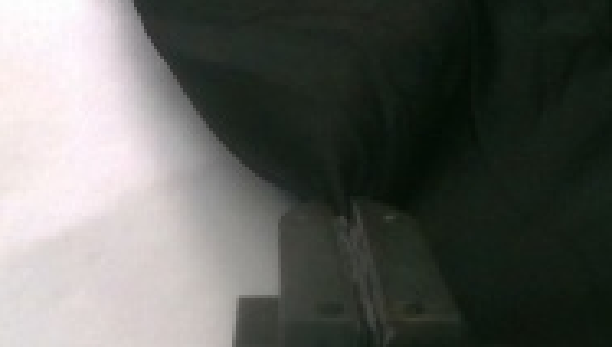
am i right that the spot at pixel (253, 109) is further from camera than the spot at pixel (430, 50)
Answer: no
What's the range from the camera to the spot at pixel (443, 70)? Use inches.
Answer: It's roughly 5.6 inches from the lens.
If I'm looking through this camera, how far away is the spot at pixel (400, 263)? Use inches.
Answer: Estimated at 3.3 inches.
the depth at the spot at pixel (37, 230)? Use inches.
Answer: Somewhere near 5.0 inches.
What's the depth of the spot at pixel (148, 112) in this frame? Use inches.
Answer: The camera is 5.6 inches from the spot at pixel (148, 112).
